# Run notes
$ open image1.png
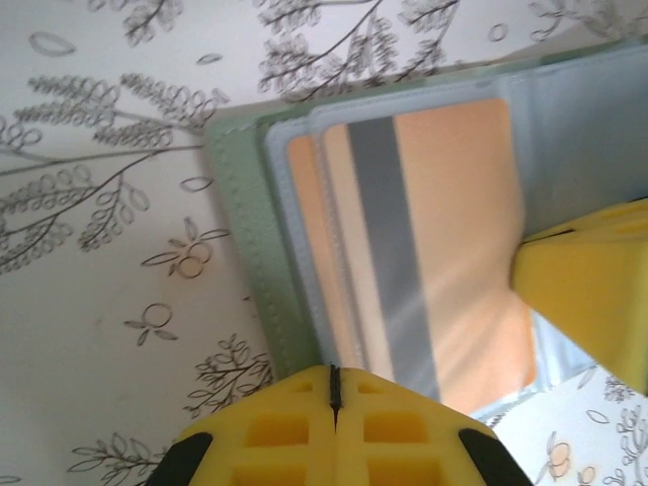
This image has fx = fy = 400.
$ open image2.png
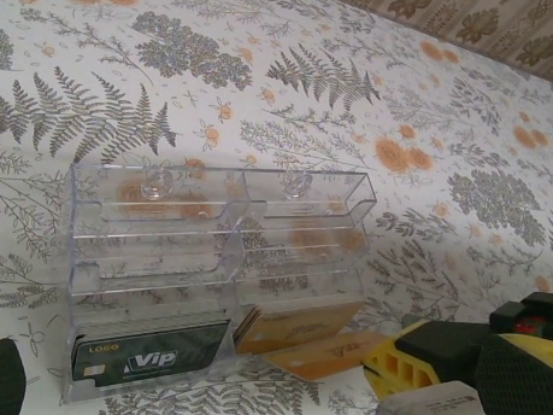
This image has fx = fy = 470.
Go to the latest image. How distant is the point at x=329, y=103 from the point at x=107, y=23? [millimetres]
247 mm
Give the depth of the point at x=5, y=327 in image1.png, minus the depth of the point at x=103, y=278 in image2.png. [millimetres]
-233 mm
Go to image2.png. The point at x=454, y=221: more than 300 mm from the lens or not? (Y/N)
Y
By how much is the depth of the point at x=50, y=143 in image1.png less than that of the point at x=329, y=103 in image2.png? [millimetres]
448 mm
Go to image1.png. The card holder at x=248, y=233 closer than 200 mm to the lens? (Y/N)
Y
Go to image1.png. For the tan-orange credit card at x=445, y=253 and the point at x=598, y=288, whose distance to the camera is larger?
the tan-orange credit card at x=445, y=253
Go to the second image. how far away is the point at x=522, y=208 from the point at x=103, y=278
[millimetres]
506 mm
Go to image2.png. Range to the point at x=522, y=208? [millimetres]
594 mm
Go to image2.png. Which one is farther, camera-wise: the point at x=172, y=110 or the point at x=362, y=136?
the point at x=362, y=136
